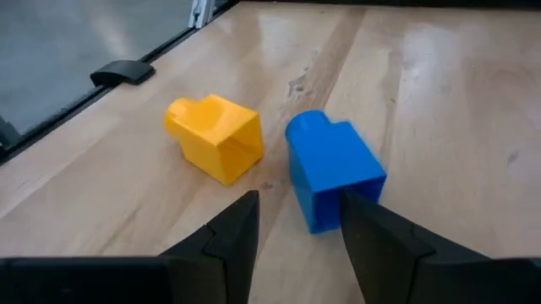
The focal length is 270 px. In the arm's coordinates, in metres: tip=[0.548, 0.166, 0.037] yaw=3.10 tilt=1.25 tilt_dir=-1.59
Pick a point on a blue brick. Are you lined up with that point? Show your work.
Blue brick: pixel (332, 173)
Spot straight below the gripper: (299, 237)
Offset right in the image: about 0.015 m
Offset up in the image: about 0.008 m
Image right, in the arm's axes = (cos(yaw), sin(yaw)) = (cos(3.10), sin(3.10)) = (-0.999, 0.042)
Image up, in the arm's axes = (-sin(yaw), cos(yaw)) = (-0.042, -0.999)
Move = offset right * image right + offset up * image up = 0.015 * (-0.999, 0.042) + 0.008 * (-0.042, -0.999) = (-0.015, -0.007) m
Target = tip + move = (0.548, 0.166) + (-0.015, -0.007) = (0.533, 0.159) m
Length of the move = sqrt((-0.015)^2 + (-0.007)^2) = 0.017 m
Lined up (within 0.02 m)? 0.017 < 0.02, so yes
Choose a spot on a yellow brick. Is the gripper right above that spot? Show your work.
Yellow brick: pixel (215, 137)
Spot straight below the gripper: (299, 237)
Offset right in the image: about -0.038 m
Offset up in the image: about 0.035 m
Image right, in the arm's axes = (cos(yaw), sin(yaw)) = (cos(3.10), sin(3.10)) = (-0.999, 0.042)
Image up, in the arm's axes = (-sin(yaw), cos(yaw)) = (-0.042, -0.999)
Move = offset right * image right + offset up * image up = -0.038 * (-0.999, 0.042) + 0.035 * (-0.042, -0.999) = (0.036, -0.037) m
Target = tip + move = (0.548, 0.166) + (0.036, -0.037) = (0.584, 0.129) m
Length of the move = sqrt(0.036^2 + (-0.037)^2) = 0.052 m
Lined up (within 0.02 m)? 0.052 >= 0.02, so no
